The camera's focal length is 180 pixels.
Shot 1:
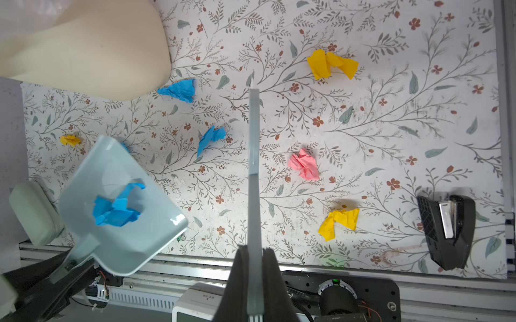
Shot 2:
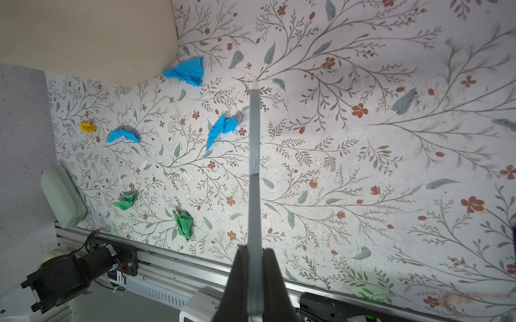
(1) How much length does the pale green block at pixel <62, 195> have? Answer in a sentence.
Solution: From one end to the other, the pale green block at pixel <62, 195> is roughly 17.7 cm.
